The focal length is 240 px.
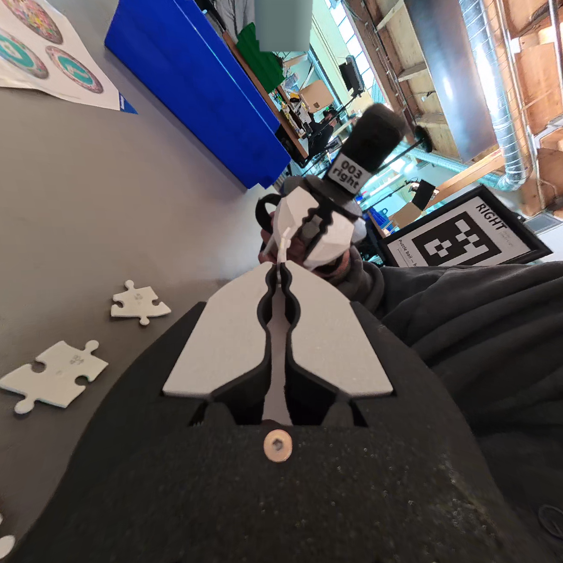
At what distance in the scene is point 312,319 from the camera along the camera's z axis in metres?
0.09

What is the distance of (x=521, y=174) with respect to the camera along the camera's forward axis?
3.15 metres

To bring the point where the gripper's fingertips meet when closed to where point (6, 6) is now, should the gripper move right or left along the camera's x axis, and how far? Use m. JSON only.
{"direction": "left", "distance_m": 0.239}

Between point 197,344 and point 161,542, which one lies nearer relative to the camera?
point 161,542

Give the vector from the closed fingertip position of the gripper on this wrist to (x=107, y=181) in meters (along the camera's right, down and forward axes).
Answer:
(-0.147, -0.076, 0.058)

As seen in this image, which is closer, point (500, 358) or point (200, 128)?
point (500, 358)

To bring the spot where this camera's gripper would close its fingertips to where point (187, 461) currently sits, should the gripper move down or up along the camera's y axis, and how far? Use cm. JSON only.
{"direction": "down", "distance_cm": 4.5}

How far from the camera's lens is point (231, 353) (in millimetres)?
74

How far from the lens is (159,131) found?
1.010 ft

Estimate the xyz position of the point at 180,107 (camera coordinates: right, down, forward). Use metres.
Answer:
(-0.154, -0.264, 0.358)

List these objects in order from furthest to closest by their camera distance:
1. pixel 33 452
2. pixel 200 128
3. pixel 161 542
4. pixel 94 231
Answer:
pixel 200 128
pixel 94 231
pixel 33 452
pixel 161 542

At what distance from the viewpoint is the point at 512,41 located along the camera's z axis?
2680 mm

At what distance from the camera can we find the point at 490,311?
31.1 centimetres

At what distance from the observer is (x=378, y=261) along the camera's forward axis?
252.4cm

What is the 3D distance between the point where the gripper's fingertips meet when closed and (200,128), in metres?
0.36

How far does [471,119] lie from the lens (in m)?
3.37

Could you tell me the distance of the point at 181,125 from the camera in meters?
0.37

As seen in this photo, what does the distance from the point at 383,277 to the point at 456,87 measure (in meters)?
4.34

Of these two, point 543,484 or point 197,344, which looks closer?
point 197,344

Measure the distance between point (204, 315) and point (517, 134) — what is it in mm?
4468

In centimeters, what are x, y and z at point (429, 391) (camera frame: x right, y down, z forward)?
(4.0, 2.9, 6.3)

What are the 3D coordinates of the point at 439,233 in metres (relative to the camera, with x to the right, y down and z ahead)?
(0.457, -0.137, 0.681)

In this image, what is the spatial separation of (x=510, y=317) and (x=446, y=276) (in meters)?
0.10

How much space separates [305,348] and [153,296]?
0.486ft

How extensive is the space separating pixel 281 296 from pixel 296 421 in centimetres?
16.6

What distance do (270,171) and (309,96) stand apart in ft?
7.58

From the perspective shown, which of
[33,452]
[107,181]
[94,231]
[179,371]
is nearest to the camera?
[179,371]
